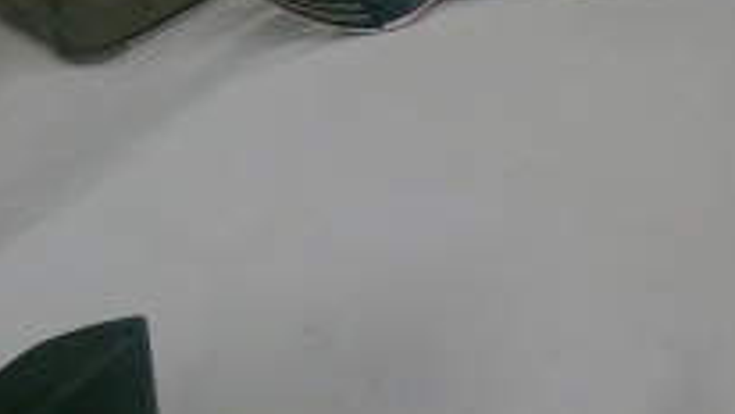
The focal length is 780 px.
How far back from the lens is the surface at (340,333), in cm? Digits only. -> 15.9
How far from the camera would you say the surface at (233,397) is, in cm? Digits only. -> 14.8
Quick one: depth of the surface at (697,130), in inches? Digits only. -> 8.3
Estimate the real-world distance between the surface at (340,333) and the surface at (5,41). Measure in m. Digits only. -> 0.133
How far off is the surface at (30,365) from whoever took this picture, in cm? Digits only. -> 7.4
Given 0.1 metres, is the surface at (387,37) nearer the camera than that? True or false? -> false
